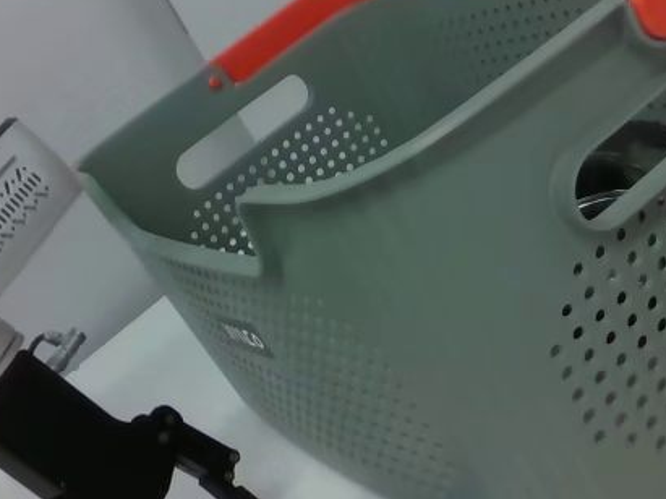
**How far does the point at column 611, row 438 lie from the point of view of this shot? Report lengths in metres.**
0.373 metres

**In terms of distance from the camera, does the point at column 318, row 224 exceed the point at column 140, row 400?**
No

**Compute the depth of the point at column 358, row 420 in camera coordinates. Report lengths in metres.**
0.428 metres

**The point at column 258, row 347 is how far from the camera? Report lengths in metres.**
0.467 metres

